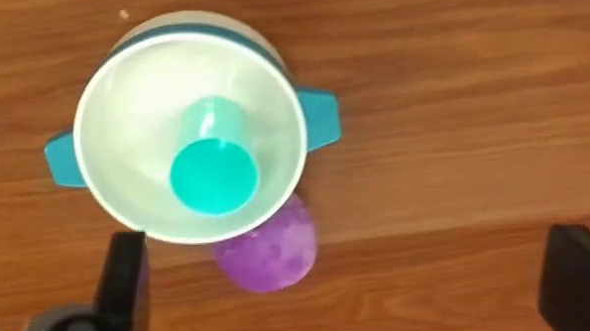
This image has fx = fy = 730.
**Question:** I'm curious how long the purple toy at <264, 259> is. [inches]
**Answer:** 2.4 inches.

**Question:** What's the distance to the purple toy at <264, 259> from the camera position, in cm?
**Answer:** 42.7 centimetres.

